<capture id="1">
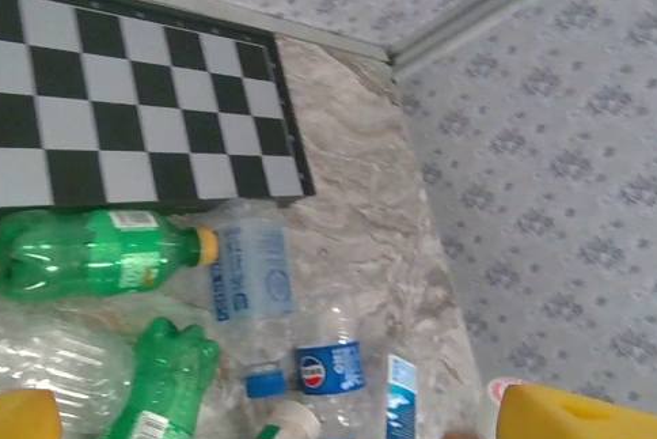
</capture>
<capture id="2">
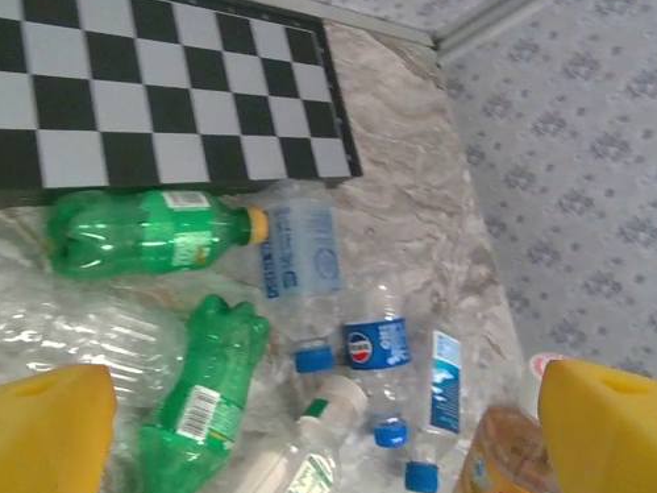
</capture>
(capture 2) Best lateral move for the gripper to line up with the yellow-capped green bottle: left.
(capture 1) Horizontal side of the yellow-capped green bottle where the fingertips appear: right
